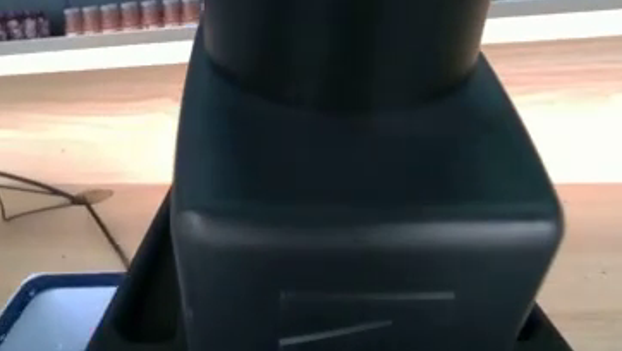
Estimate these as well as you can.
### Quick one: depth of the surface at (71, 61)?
19.2 in

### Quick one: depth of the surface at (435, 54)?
2.4 in

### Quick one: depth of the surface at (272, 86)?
2.5 in

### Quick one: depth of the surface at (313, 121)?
2.5 in

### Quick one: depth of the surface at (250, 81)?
2.5 in

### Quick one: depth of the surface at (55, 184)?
25.1 in

